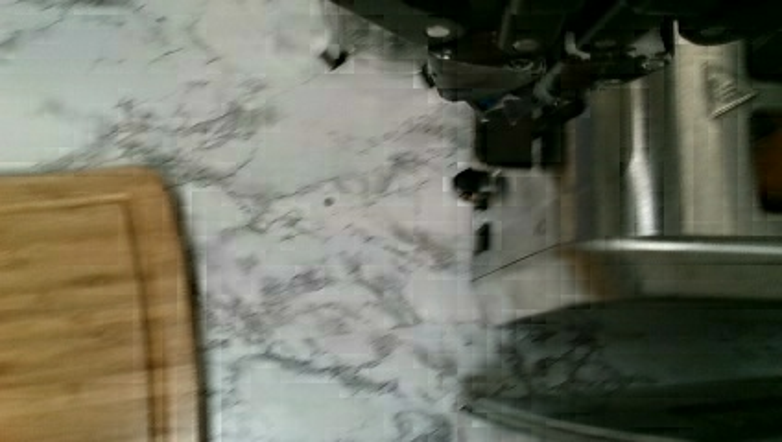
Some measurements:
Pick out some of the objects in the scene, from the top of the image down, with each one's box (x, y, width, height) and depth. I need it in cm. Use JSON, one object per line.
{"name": "metal sink", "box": [563, 42, 219, 256], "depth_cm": 20.2}
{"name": "wooden cutting board", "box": [0, 168, 199, 274], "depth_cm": 32.8}

